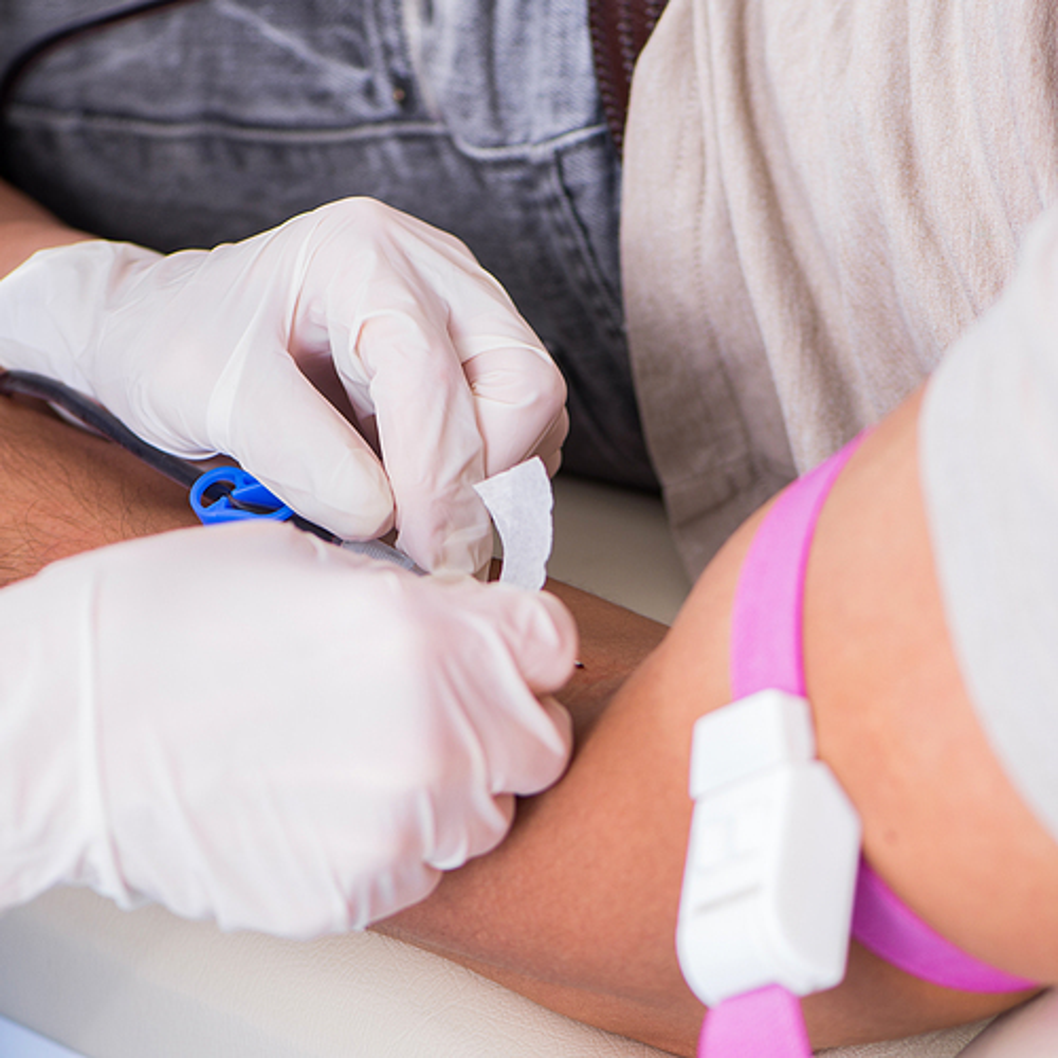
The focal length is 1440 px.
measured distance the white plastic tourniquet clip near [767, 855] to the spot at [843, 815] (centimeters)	2.1
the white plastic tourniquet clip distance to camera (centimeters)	28.6
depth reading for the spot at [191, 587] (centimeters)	33.5
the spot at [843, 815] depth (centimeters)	29.7
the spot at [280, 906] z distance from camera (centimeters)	33.1
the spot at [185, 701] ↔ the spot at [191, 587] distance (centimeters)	2.8
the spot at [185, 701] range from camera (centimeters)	32.3
